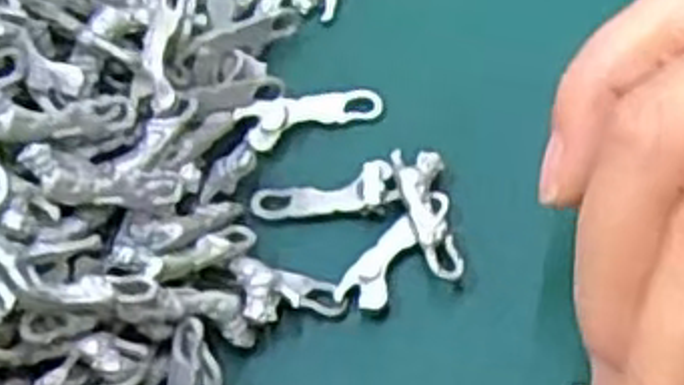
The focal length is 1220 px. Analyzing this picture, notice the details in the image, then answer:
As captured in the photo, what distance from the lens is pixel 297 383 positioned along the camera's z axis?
21.9 cm

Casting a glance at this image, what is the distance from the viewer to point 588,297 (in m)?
0.181

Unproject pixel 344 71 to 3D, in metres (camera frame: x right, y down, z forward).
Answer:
(0.000, -0.025, 0.248)

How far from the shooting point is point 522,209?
23.2 centimetres

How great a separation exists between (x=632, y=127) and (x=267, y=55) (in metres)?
0.095

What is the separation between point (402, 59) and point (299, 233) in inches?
1.76

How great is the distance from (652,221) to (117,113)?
0.096 m

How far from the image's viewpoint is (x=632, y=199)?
17.5 cm

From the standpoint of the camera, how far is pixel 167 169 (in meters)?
0.224

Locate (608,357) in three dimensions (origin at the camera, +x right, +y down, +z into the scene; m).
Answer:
(0.040, 0.025, 0.182)

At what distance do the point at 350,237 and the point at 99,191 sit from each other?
4.8cm

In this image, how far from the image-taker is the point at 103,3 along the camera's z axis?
0.230 meters

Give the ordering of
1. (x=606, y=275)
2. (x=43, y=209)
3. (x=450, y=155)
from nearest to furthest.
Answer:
(x=606, y=275)
(x=43, y=209)
(x=450, y=155)

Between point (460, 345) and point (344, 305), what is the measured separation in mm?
23

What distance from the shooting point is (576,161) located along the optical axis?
0.635 ft

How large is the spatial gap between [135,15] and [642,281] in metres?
0.109

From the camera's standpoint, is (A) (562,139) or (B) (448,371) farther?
(B) (448,371)

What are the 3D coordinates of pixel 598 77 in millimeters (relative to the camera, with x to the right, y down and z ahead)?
(42, -19, 196)

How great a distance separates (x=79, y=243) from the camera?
206 mm

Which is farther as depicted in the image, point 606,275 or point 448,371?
point 448,371

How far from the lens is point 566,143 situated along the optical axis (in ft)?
0.640

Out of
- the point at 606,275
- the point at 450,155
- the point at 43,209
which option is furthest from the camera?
the point at 450,155

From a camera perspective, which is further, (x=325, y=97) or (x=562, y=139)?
(x=325, y=97)
